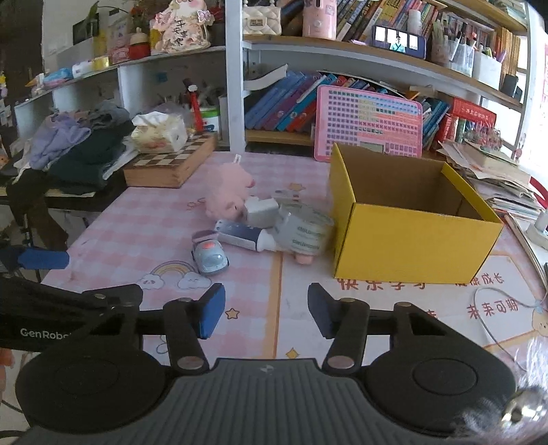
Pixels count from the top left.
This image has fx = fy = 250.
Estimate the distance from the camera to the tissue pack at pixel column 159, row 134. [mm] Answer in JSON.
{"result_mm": 529}
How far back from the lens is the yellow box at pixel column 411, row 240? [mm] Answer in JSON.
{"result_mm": 283}
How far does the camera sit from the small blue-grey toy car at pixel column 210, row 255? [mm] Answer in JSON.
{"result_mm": 317}
